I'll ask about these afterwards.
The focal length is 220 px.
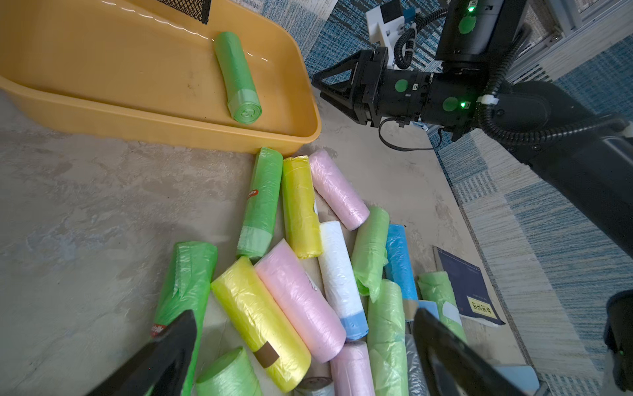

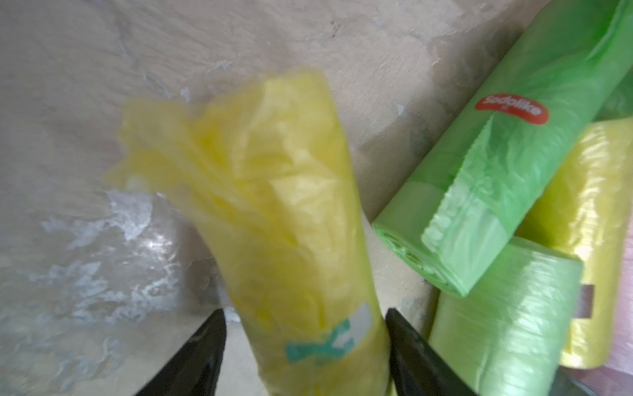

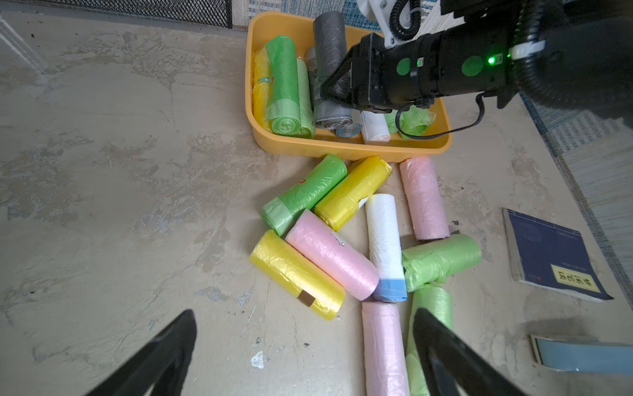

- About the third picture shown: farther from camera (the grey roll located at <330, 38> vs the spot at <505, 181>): spot at <505, 181>
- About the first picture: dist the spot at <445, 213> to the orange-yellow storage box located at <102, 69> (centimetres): 75.3
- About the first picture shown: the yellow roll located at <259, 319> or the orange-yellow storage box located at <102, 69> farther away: orange-yellow storage box
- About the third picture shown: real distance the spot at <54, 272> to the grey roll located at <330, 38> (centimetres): 45.2
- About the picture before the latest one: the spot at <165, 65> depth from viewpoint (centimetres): 8.1
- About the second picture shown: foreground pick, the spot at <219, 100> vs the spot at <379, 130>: spot at <219, 100>
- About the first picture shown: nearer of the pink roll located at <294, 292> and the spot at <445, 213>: pink roll located at <294, 292>
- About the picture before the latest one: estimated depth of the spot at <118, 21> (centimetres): 7.6
